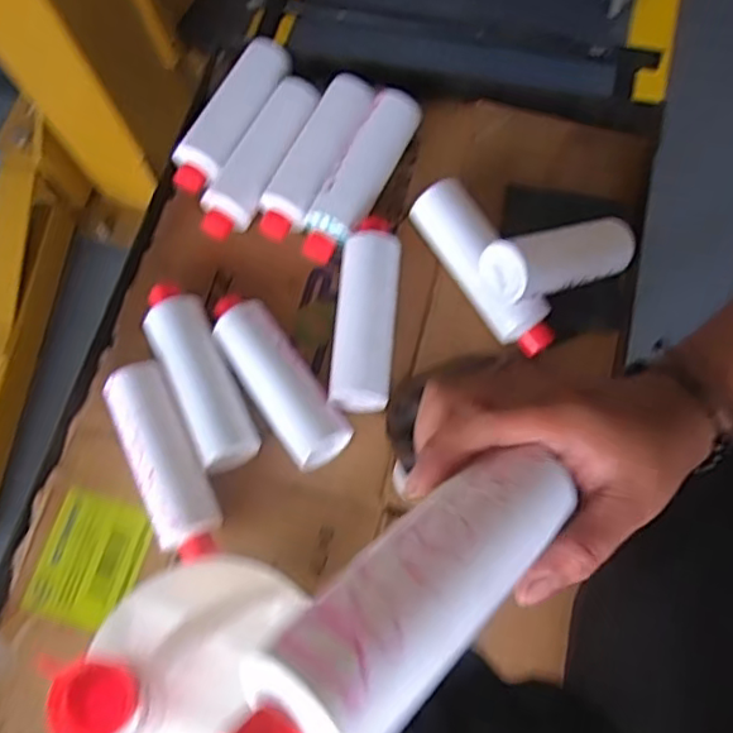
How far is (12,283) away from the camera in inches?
59.98

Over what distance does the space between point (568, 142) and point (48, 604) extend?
2.073 feet

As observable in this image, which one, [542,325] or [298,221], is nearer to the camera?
[542,325]

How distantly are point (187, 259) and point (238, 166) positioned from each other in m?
0.102

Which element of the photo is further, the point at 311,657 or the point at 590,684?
the point at 590,684

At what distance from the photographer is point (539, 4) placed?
1742 mm

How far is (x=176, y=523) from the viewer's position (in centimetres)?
57.0

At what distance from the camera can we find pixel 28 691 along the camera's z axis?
1.857 feet

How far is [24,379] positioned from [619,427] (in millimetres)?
1473

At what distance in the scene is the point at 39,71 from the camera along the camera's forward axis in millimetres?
1314

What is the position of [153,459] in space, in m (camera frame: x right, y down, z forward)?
(-0.171, 0.074, 0.583)

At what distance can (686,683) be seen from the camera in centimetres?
30.4

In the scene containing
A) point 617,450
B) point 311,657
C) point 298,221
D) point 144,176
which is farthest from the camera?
point 144,176

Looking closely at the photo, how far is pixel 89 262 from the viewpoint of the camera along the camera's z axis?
170.5 cm

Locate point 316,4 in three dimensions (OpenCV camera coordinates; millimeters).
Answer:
(-55, -403, 784)

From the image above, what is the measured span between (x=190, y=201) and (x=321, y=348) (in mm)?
203

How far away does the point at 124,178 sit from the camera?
61.94 inches

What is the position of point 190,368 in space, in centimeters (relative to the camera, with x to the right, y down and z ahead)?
(-14.7, 0.1, 60.3)

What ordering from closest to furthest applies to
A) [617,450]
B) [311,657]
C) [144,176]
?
[311,657], [617,450], [144,176]

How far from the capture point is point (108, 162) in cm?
152.6

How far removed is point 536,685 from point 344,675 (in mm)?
127

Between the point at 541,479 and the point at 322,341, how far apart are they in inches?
14.54

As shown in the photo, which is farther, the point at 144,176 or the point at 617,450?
the point at 144,176
